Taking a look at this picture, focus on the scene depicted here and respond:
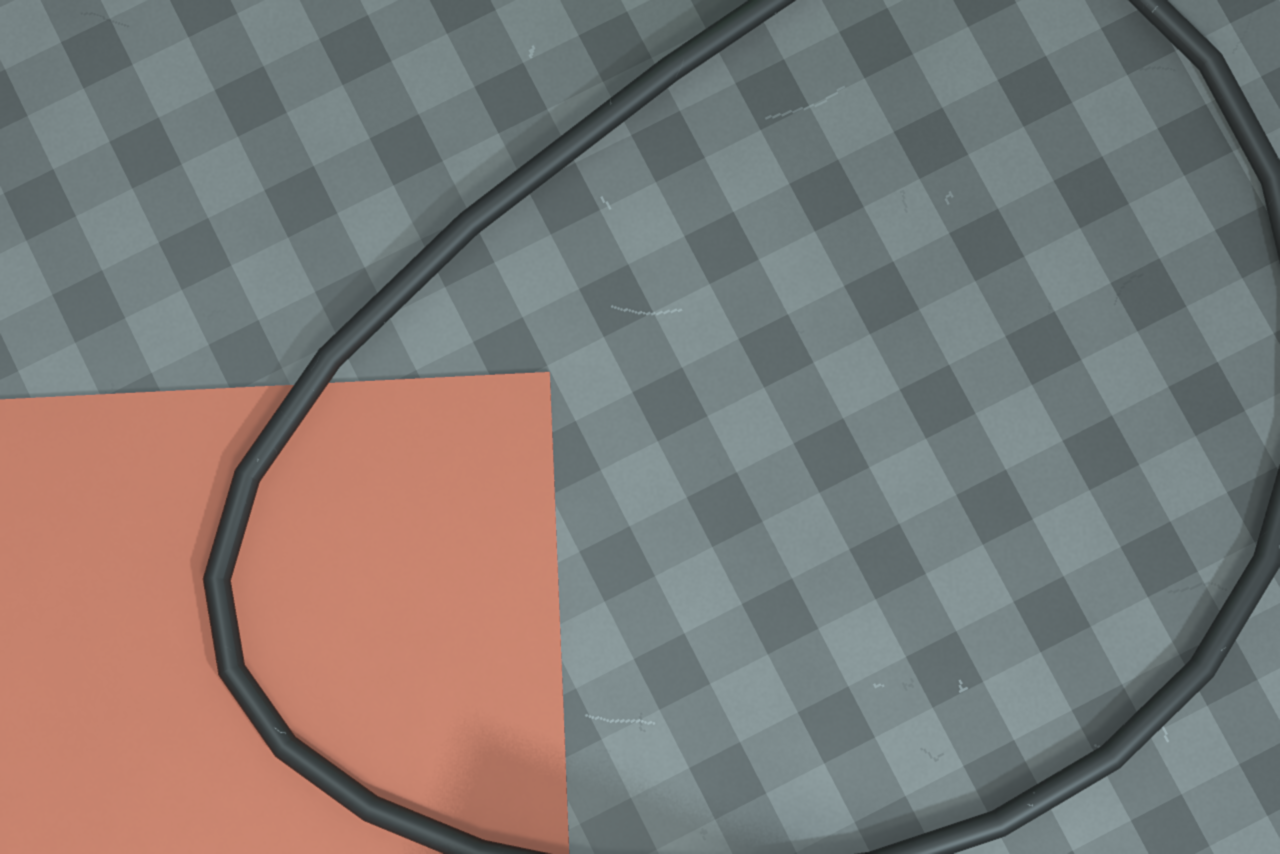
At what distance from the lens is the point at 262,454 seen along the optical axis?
0.459 meters

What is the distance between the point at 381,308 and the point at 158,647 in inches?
2.73

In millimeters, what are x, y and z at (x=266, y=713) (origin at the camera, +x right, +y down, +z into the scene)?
(-63, 48, 451)

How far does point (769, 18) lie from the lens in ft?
1.551

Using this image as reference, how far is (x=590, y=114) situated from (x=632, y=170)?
0.041ft

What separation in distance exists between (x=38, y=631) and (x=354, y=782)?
0.200 feet

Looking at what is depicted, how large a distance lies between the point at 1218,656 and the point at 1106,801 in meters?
0.031

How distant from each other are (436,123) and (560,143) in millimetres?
24

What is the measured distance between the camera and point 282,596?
0.459 meters

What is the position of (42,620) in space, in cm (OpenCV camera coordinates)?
(-10.2, 3.3, 45.9)

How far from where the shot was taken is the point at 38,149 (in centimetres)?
47.5

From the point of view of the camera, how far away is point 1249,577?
451 mm

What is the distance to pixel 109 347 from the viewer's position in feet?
1.537

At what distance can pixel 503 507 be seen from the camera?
0.461m

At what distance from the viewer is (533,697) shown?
1.492 ft

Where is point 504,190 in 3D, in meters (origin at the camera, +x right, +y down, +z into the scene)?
(-0.024, -0.041, 0.466)

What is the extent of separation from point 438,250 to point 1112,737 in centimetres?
14.1

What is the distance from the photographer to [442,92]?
47.5cm
